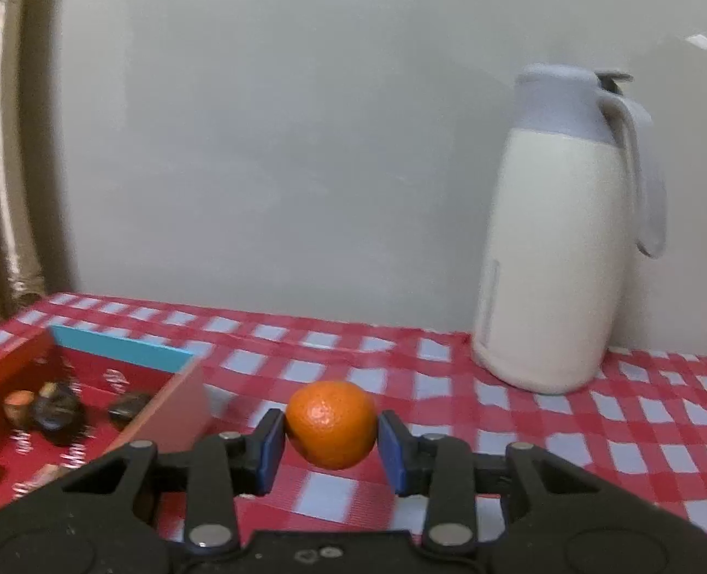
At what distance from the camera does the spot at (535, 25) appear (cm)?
32.8 centimetres.
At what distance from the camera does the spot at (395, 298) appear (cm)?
46.4 centimetres.
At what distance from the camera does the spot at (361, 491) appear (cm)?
22.4 centimetres.
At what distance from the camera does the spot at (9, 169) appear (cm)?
42.9 centimetres.
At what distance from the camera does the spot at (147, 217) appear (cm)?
49.7 centimetres.
